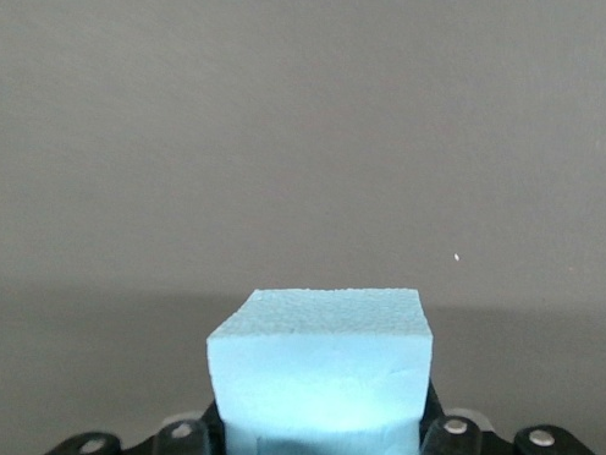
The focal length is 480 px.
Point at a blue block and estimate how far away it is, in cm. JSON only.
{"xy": [319, 372], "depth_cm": 11.4}
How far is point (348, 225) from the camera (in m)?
0.305
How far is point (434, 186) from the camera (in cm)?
30.5
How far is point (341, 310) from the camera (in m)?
0.130
